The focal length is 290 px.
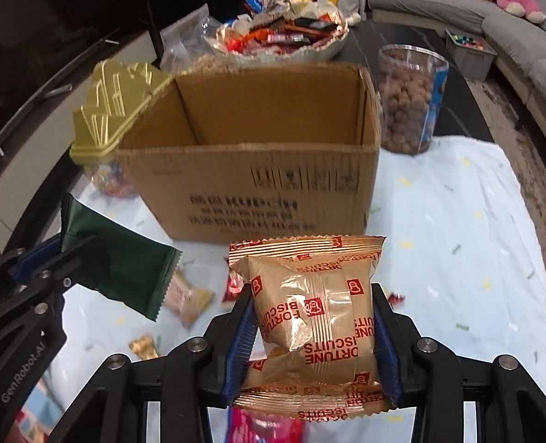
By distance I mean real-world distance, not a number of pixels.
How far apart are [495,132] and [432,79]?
1033mm

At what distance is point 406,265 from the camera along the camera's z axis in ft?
0.930

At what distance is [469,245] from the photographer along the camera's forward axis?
278 millimetres

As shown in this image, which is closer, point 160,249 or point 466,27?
point 160,249

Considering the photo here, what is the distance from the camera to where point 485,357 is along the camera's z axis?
20.3cm

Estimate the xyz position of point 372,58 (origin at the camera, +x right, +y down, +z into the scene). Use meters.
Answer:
(0.231, -0.400, 0.585)

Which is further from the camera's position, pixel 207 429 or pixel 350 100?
pixel 350 100

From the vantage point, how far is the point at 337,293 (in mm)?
92

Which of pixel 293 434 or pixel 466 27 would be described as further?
pixel 466 27

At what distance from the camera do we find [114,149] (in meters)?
0.340

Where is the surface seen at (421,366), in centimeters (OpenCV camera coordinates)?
(4.0, 4.1, 6.4)

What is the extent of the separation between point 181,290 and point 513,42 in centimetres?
158.3

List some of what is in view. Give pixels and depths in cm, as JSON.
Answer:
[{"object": "pink packet", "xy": [265, 434], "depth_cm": 19.0}]

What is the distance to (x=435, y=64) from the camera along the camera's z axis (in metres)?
0.303

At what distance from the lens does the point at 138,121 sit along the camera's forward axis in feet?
0.858

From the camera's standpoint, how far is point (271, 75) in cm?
29.0

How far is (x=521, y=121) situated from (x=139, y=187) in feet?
4.921

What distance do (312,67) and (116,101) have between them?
283mm
